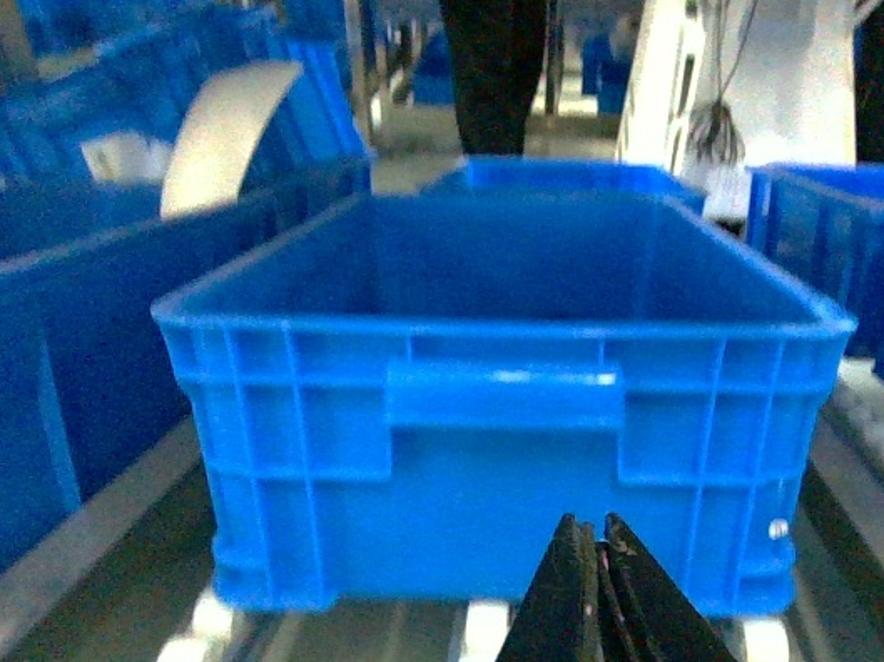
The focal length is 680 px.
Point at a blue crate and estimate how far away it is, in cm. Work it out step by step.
Position in the image: (408, 407)
Edge pixels: (191, 399), (818, 406)
Size in pixels = √((818 - 191)² + (406 - 399)²) = 627 px
Physical size ≈ 29.3 cm
Depth = focal length · physical size / size in pixels = 680 · 29.3 / 627 = 31.8 cm
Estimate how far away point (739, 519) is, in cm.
33.6
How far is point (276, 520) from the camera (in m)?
0.34
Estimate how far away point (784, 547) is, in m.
0.35
